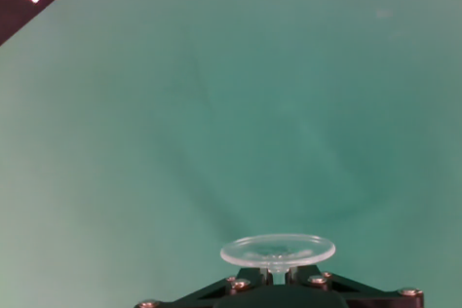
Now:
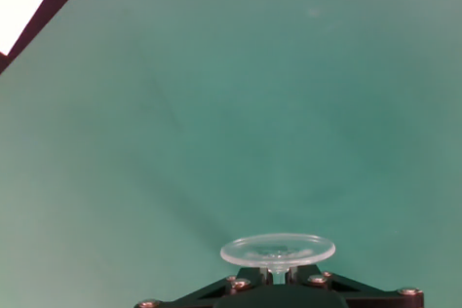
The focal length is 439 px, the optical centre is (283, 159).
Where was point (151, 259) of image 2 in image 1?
[162, 245]
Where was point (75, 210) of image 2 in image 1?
[90, 181]
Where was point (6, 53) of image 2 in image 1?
[35, 0]
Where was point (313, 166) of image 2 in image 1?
[350, 179]
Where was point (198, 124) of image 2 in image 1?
[234, 113]
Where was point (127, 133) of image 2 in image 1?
[156, 109]
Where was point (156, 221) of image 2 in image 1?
[173, 208]
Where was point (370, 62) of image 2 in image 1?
[437, 78]
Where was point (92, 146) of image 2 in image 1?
[116, 117]
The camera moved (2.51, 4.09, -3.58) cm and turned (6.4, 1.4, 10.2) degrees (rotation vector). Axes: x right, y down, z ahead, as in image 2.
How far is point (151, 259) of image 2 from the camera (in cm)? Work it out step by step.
Match in image 1: (162, 245)
Lens distortion: small
Without the rotation = (162, 245) rotated by (-6.4, -1.4, -10.2) degrees = (169, 320)
Parallax in y = 320 − 259 = 61 px
Pixels from centre = 320 − 159 = 161 px
Depth = (focal length × move down − pixels from centre × move ahead) ÷ parallax = (439 × 4.09 − 161 × (-3.58)) ÷ 61 = (1795.51 − (-576.38)) ÷ 61 = 2371.89 ÷ 61 = 38.9 cm
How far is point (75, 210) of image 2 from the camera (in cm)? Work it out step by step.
Match in image 1: (90, 181)
Lens distortion: small
Without the rotation = (90, 181) rotated by (-6.4, -1.4, -10.2) degrees = (85, 267)
Parallax in y = 267 − 210 = 57 px
Pixels from centre = 267 − 159 = 108 px
Depth = (focal length × move down − pixels from centre × move ahead) ÷ parallax = (439 × 4.09 − 108 × (-3.58)) ÷ 57 = (1795.51 − (-386.64)) ÷ 57 = 2182.15 ÷ 57 = 38.3 cm
